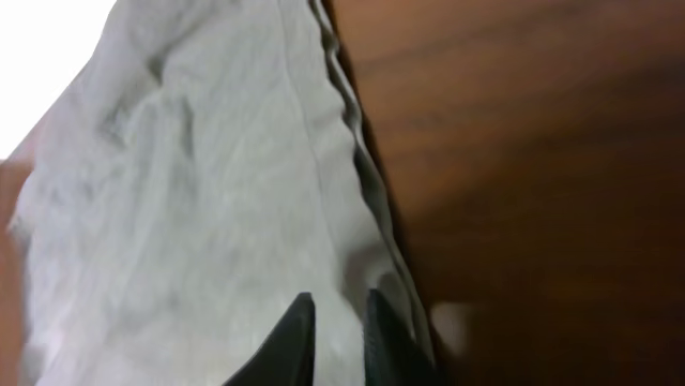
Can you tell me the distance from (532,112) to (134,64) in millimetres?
250

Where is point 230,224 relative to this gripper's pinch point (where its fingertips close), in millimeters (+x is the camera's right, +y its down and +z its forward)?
(-47, -20, 57)

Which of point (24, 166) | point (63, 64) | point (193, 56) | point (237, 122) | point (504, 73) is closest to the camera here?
point (504, 73)

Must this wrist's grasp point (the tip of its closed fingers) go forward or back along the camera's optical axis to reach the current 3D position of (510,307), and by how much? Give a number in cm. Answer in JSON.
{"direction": "back", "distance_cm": 1.7}

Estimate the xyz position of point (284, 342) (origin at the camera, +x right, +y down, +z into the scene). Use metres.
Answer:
(-0.010, 0.029, 0.066)

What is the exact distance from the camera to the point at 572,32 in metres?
0.073

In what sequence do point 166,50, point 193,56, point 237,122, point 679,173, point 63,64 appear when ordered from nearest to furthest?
point 679,173 → point 237,122 → point 193,56 → point 166,50 → point 63,64

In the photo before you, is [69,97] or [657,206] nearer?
[657,206]

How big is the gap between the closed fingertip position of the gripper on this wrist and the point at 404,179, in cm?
4.2

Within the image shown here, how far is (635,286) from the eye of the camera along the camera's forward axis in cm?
6.4

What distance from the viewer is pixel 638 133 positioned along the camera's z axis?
6.5cm

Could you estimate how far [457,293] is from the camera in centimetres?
8.5

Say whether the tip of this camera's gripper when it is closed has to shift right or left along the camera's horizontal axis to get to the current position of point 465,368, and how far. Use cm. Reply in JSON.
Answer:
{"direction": "right", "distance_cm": 3.0}

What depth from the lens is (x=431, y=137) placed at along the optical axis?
3.62 inches

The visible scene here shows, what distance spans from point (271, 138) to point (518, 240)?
9.4 centimetres

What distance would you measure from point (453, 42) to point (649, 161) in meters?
0.050

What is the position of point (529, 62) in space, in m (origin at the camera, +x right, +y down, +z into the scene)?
(0.043, -0.029, 0.077)

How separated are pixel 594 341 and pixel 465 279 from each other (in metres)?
0.027

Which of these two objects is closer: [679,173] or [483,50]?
[679,173]

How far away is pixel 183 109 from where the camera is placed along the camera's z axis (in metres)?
0.186

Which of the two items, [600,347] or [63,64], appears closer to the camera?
[600,347]

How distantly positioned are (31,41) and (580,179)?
417 millimetres

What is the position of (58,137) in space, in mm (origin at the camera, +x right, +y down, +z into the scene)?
(-309, -59, 378)

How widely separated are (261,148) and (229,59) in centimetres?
5.2

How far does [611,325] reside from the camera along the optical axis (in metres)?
0.066

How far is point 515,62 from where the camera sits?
7.9 centimetres

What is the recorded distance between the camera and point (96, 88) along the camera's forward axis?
0.290 m
